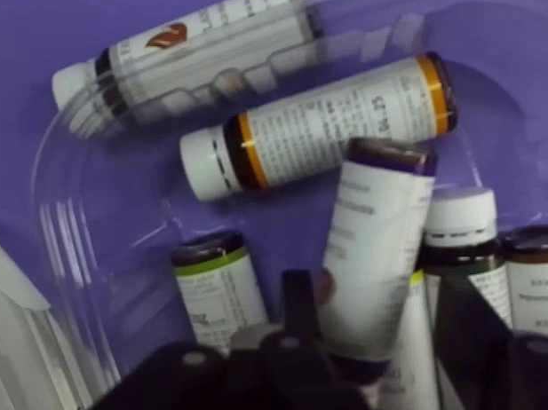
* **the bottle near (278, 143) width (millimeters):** 22
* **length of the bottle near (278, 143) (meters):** 0.077
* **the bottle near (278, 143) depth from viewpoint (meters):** 0.181
